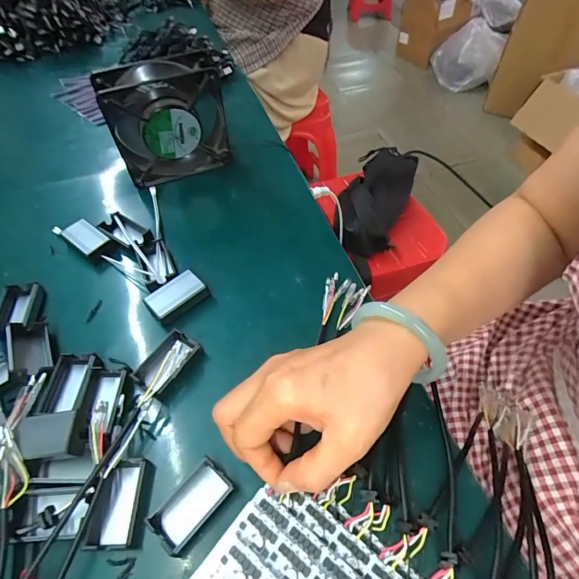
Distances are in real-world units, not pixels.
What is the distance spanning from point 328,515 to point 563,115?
181.4 centimetres

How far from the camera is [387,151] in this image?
2.379 feet

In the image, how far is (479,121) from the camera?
1.853 metres

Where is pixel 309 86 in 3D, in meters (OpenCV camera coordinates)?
(0.056, -0.556, 1.037)

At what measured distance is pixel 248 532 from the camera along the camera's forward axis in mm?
223

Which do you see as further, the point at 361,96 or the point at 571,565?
the point at 361,96

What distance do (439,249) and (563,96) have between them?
4.143 ft

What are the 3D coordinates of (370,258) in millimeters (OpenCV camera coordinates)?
(144, -55, 676)

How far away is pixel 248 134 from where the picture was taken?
47.2cm

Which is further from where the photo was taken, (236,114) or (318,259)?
(236,114)

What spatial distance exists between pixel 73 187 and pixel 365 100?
1.991 metres

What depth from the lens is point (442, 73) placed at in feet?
6.622

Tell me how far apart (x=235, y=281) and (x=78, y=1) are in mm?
657

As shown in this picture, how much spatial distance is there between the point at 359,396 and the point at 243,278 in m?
0.188

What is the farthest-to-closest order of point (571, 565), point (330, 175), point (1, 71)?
1. point (330, 175)
2. point (1, 71)
3. point (571, 565)

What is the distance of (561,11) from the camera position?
1565 millimetres

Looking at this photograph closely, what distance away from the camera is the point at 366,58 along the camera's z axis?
7.391 feet

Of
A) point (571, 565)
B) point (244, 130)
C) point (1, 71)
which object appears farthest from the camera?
point (1, 71)

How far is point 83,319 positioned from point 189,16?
2.388ft

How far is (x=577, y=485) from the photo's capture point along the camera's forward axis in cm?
29.2

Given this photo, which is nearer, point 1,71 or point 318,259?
point 318,259

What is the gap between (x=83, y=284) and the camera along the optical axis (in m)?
0.366

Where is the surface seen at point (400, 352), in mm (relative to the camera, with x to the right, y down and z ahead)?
(67, 38, 230)
